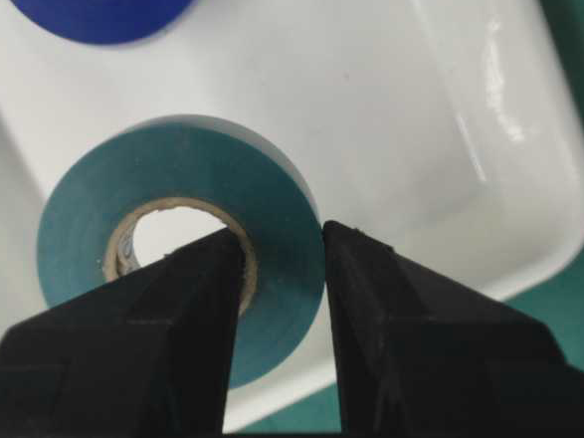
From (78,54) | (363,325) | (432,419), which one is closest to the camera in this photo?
(432,419)

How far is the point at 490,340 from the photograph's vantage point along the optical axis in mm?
84

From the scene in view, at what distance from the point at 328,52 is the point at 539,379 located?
189mm

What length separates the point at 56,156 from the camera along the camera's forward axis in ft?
0.79

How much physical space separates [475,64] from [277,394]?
138 millimetres

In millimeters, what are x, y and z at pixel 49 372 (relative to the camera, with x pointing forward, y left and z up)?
(80, 30, -19)

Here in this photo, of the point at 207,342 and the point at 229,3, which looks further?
the point at 229,3

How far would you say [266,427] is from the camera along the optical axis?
274 millimetres

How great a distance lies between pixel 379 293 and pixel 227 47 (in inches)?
6.42

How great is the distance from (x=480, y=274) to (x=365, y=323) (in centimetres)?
14.2

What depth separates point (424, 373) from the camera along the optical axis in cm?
7.9

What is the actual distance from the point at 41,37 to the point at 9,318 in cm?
10.1

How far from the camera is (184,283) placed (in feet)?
0.36

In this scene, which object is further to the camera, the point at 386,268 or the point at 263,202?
the point at 263,202

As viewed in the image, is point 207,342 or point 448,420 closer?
point 448,420

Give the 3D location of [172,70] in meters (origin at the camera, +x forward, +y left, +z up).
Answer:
(0.241, 0.044, 0.055)

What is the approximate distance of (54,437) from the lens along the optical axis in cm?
7.8

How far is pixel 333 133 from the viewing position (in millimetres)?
253

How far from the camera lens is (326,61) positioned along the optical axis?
9.76 inches

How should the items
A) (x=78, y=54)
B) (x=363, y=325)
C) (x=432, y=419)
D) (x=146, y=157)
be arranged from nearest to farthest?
(x=432, y=419), (x=363, y=325), (x=146, y=157), (x=78, y=54)

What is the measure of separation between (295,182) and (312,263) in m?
0.02

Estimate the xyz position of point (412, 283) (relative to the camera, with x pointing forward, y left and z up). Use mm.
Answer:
(108, -20, -11)

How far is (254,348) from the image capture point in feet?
0.49
